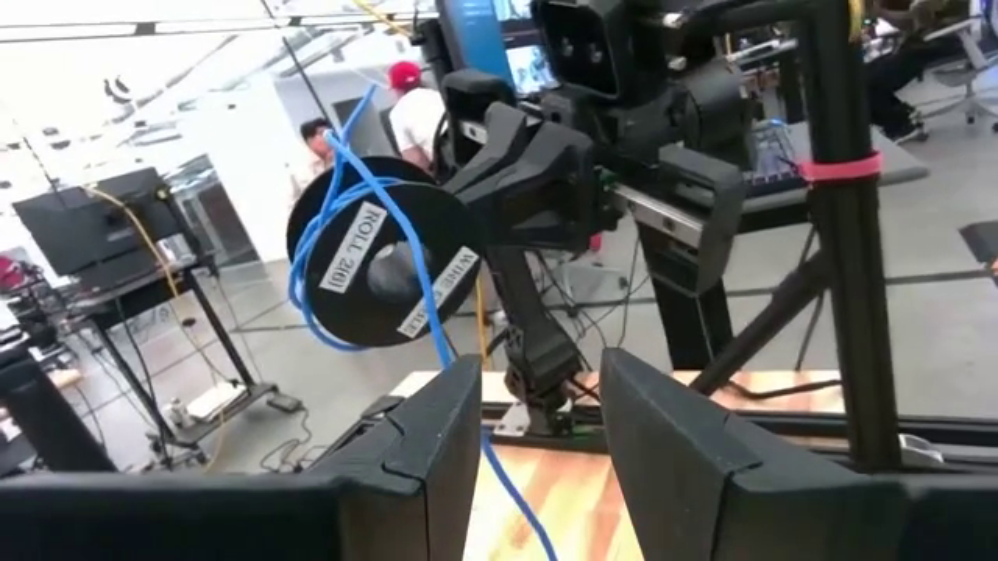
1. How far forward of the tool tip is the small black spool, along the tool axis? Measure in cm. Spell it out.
eight centimetres
